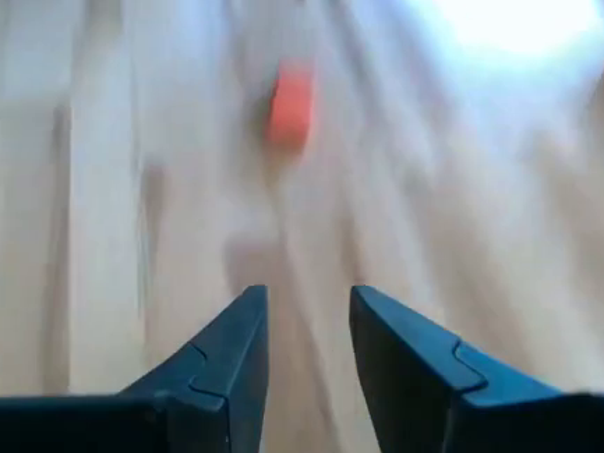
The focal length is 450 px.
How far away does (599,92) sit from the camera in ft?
1.39

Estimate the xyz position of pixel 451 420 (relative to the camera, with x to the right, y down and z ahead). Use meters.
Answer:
(0.019, 0.025, 0.060)

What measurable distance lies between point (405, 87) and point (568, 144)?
142 mm

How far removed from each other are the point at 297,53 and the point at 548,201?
220 millimetres

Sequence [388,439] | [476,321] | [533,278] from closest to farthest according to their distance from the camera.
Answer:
[388,439] < [476,321] < [533,278]

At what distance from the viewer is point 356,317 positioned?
0.329ft

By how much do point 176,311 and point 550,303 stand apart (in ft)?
0.78

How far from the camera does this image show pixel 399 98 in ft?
1.18

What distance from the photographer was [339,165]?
0.32 meters

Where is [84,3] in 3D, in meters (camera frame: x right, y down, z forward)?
(-0.164, -0.168, 0.330)

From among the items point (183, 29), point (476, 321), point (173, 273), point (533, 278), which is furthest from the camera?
point (183, 29)

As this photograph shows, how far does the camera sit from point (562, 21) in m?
0.46

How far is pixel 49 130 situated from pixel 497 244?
0.997 ft

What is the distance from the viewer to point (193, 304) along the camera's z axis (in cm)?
25.0

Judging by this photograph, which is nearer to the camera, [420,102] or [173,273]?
[173,273]

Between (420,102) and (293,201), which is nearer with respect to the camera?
(293,201)

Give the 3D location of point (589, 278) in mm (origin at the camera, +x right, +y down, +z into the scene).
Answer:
(197, 36, 325)

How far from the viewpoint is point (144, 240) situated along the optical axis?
260 mm

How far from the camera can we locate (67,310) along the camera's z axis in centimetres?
23.2

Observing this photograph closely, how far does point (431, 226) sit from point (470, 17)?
239 millimetres

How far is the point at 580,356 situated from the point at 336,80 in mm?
252

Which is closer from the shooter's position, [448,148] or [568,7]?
[448,148]

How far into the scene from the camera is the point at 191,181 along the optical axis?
28.4cm
